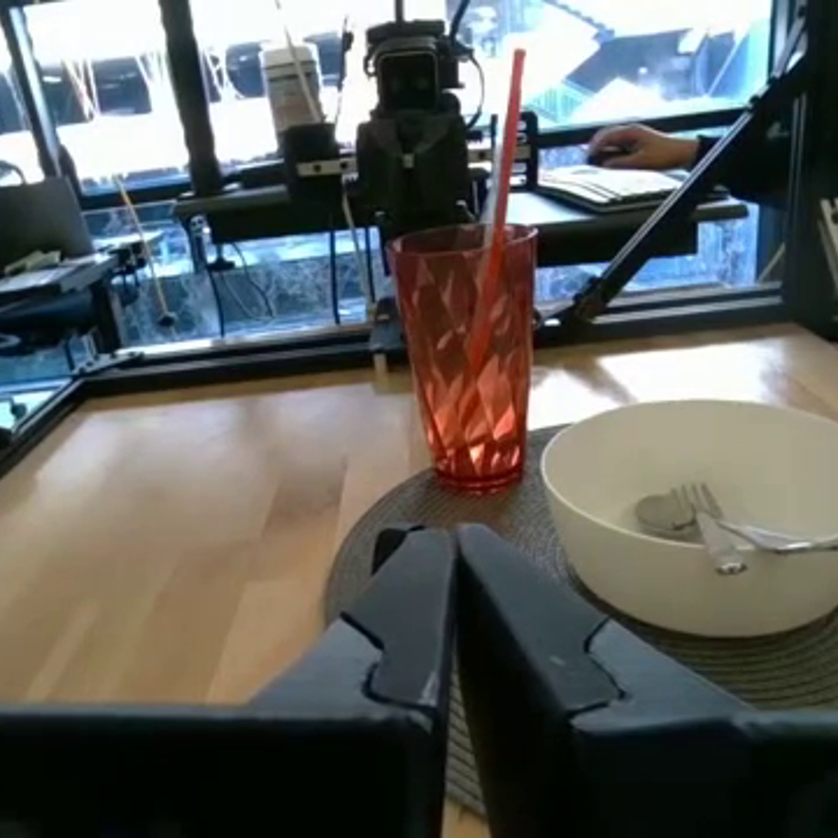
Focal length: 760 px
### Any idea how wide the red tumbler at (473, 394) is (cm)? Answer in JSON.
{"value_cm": 7.3}

